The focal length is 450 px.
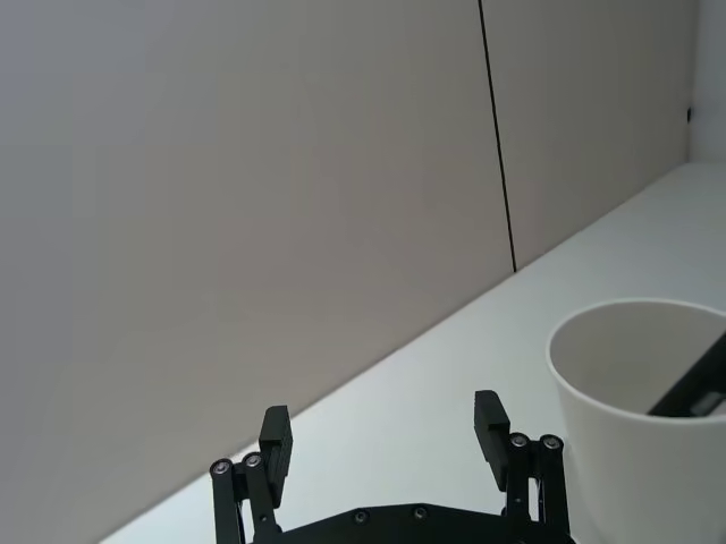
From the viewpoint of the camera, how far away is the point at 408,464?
325 mm

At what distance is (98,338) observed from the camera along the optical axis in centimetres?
30.0

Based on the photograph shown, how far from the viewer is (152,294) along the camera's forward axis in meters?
0.31

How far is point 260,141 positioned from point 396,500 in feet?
0.89

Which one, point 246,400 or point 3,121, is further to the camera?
point 246,400

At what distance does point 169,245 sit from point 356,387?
0.21 meters

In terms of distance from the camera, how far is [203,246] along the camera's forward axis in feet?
1.07

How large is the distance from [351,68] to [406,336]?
256 mm

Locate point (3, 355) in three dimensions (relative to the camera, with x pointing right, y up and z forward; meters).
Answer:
(-0.223, -0.056, 0.273)

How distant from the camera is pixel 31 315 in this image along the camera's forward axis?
27.6cm

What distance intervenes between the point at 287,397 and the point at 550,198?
380 millimetres

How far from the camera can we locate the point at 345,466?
337 millimetres

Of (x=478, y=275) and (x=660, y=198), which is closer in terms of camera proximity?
(x=478, y=275)

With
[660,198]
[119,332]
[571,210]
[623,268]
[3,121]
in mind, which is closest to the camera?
[3,121]

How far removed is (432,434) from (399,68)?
303mm

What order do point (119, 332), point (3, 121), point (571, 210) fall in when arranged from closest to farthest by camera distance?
point (3, 121) → point (119, 332) → point (571, 210)

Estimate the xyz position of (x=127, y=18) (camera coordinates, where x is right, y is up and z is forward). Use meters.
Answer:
(-0.144, 0.150, 0.269)

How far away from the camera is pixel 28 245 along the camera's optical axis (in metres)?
0.27

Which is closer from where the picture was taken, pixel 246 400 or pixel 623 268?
pixel 246 400

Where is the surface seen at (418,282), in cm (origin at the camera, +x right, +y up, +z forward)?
(5.3, -1.8, 45.0)

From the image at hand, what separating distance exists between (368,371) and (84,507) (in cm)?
24.6

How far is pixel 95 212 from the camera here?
0.928 feet

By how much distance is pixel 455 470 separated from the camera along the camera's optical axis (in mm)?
312
